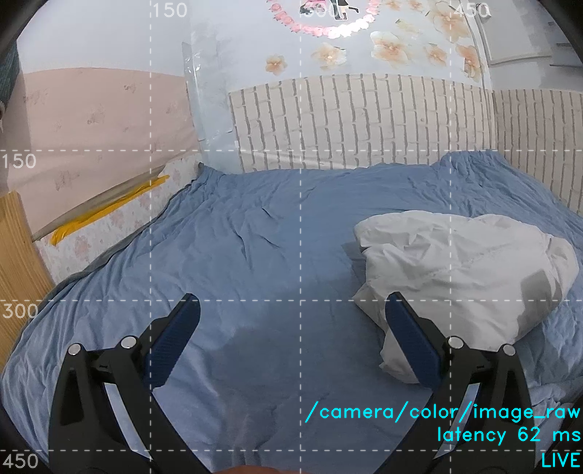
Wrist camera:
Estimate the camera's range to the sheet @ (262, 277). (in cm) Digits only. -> 48.5
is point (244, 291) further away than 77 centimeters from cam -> No
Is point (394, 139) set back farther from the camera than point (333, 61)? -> Yes
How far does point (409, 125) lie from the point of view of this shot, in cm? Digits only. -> 114.0
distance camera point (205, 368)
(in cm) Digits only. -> 29.4
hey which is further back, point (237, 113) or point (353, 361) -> point (237, 113)
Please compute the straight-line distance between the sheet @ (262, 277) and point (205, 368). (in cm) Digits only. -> 23.7
